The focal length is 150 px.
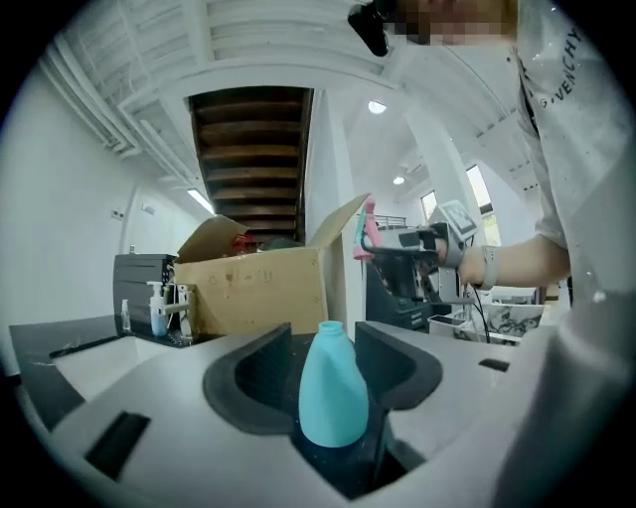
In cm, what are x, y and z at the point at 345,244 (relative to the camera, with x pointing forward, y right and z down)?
(75.7, 12.7, -3.5)

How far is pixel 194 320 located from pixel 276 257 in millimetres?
354

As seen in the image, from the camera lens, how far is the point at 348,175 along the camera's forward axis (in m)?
0.832

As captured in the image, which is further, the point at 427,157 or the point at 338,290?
the point at 427,157

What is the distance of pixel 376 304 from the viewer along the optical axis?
0.898 meters

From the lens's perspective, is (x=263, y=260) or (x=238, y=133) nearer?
(x=263, y=260)

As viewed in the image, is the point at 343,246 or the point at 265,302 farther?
the point at 343,246

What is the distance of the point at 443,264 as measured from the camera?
0.174 metres

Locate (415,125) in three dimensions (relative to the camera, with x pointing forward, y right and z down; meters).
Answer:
(1.035, 0.917, -1.215)

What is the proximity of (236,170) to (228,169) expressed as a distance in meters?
0.112

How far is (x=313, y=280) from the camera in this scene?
45.7 cm

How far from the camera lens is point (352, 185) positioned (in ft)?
2.709

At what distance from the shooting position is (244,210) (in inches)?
78.76

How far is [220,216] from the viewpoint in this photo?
478 mm

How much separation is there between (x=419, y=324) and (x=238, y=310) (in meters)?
1.063

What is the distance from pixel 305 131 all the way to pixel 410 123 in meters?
1.092

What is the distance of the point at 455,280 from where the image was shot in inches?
6.40
